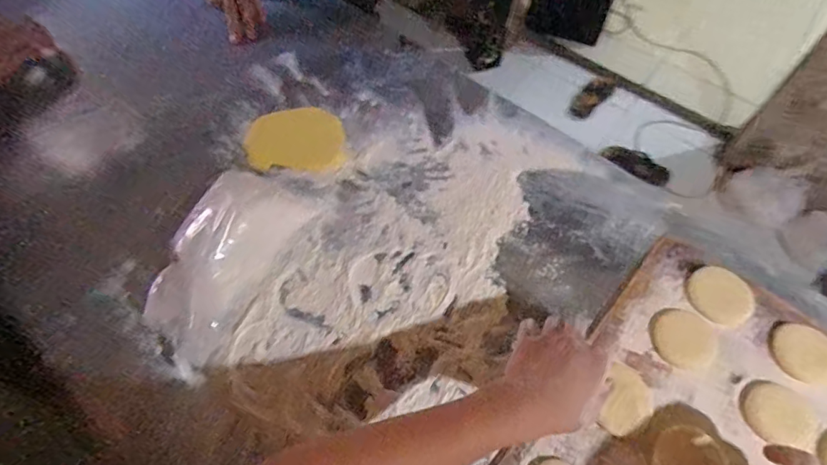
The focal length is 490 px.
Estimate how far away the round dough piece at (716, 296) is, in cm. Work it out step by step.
Opposite edges: (692, 272), (748, 319)
Physical size ~ 8.2 cm
Size in the image = sqrt((748 - 692)**2 + (319 - 272)**2) = 73 px
Depth = focal length * physical size / size in the image = 490 * 8.2 / 73 = 55.0 cm
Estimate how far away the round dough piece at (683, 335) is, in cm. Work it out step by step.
Opposite edges: (650, 339), (718, 339)
Physical size ~ 7.3 cm
Size in the image = 718 - 650 = 68 px
Depth = focal length * physical size / size in the image = 490 * 7.3 / 68 = 52.6 cm
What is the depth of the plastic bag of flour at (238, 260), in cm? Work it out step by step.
Opposite edges: (274, 181), (170, 360)
Physical size ~ 22.8 cm
Size in the image = sqrt((274 - 170)**2 + (360 - 181)**2) = 207 px
Depth = focal length * physical size / size in the image = 490 * 22.8 / 207 = 54.0 cm
